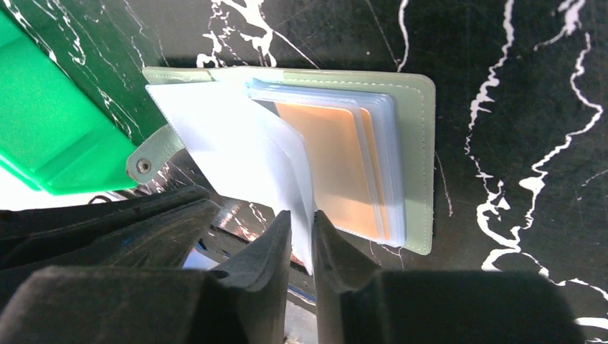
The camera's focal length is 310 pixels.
Prompt: For this image, determine the depth of the spot at (150,132).
Response: The spot at (150,132) sits about 257mm away.

Prompt: For this image, determine the depth of the spot at (333,177).
Response: The spot at (333,177) sits about 147mm away.

Prompt: For this image, determine the depth of the spot at (171,38).
Response: The spot at (171,38) sits about 153mm away.

Prompt: For this image, determine the depth of the spot at (194,197).
Response: The spot at (194,197) sits about 166mm away.

